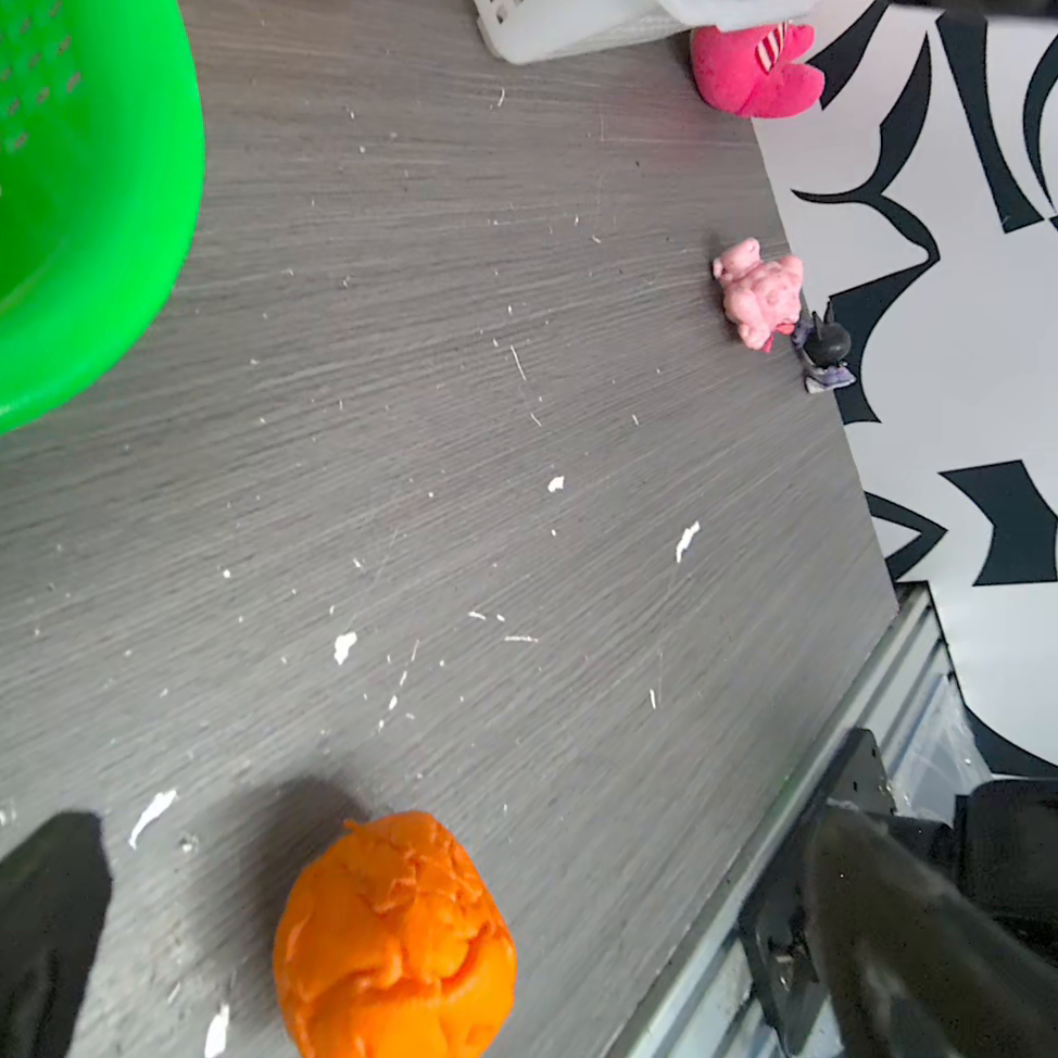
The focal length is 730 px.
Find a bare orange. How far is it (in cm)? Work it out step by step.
Pixel: (392, 955)
Edges: (282, 1012), (495, 905)
Apparent size = √((495 − 282)² + (1012 − 905)²) = 238 px
Actual size ≈ 6.1 cm
Depth = focal length × actual size / apparent size = 730 × 6.1 / 238 = 18.7 cm
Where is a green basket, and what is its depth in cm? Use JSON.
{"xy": [75, 267], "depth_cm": 12.8}
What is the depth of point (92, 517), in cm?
20.8
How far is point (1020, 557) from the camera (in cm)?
60.8
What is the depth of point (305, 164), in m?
0.286
